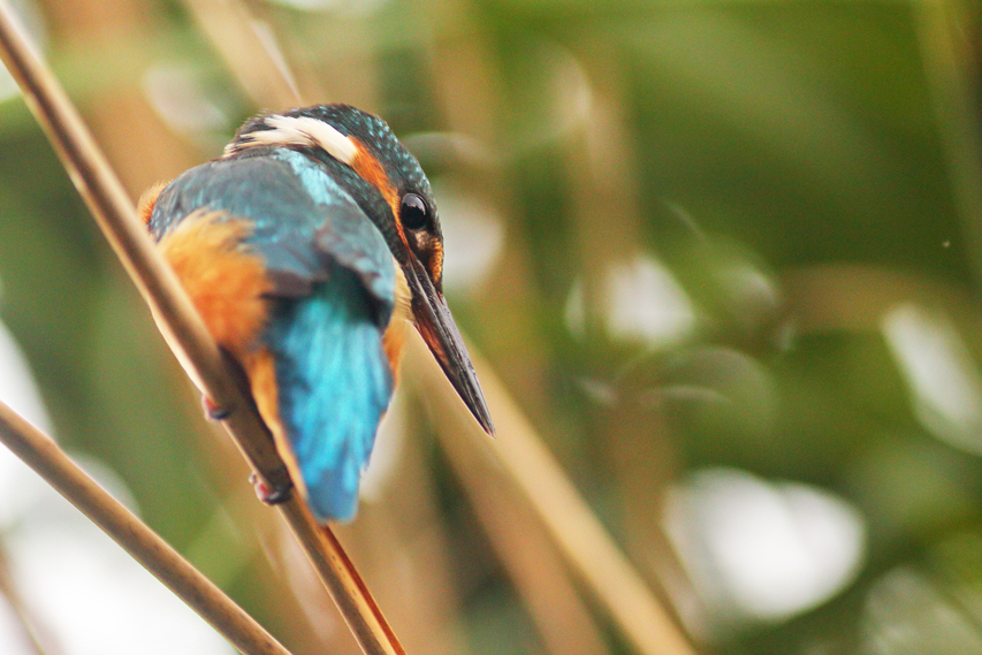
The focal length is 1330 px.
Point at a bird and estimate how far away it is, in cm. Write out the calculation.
Location: (316, 280)
Opposite edges: (271, 114), (354, 515)
Size in the image = √((354 − 271)² + (515 − 114)²) = 409 px
True size ≈ 8.0 cm
Depth = focal length × true size ÷ size in the image = 1330 × 8.0 ÷ 409 = 26.0 cm
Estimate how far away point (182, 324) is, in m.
0.213
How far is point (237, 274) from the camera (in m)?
0.251
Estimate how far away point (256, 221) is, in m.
0.261
